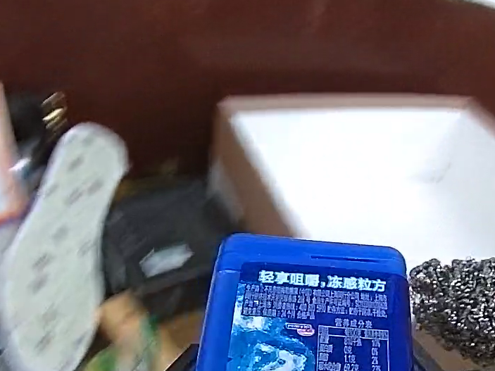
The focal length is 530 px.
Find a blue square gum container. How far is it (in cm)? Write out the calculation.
Pixel: (303, 367)
Edges: (199, 349), (411, 368)
Span in the image = √((411 − 199)² + (368 − 349)²) = 213 px
True span ≈ 5.0 cm
Depth = focal length × true span ÷ span in the image = 530 × 5.0 ÷ 213 = 12.4 cm
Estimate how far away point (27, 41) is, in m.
0.388
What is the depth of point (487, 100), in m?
0.640
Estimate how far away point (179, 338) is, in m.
0.378
